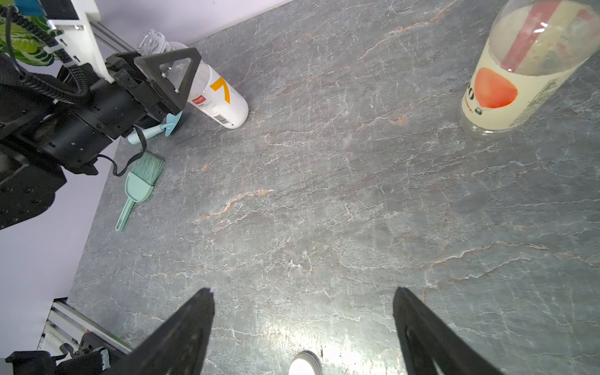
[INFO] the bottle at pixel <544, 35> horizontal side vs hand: Right
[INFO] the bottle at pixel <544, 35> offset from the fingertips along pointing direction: 103 mm
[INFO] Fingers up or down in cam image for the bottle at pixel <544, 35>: Up
